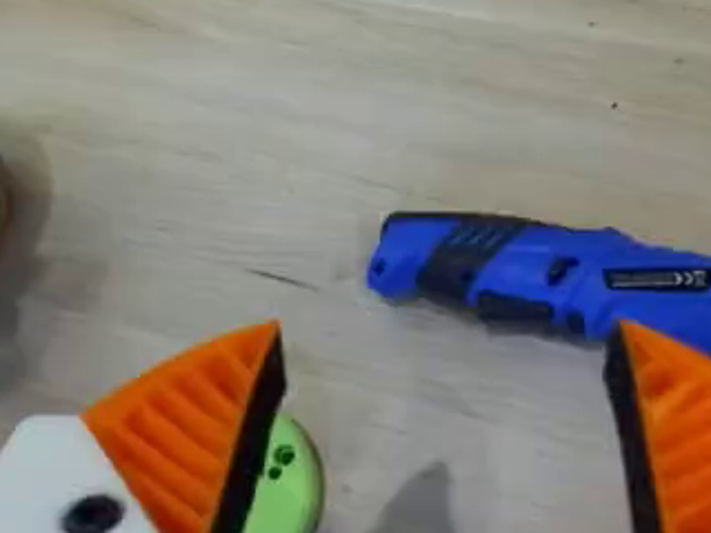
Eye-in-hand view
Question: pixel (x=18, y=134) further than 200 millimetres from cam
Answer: yes

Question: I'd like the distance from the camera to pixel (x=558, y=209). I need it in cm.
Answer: ~41.8 centimetres

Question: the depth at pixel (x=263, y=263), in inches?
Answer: ~17.0 inches

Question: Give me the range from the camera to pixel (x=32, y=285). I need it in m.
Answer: ~0.448 metres

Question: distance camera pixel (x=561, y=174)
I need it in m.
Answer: ~0.427 metres

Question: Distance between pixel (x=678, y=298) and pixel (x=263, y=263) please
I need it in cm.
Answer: ~20.8 centimetres

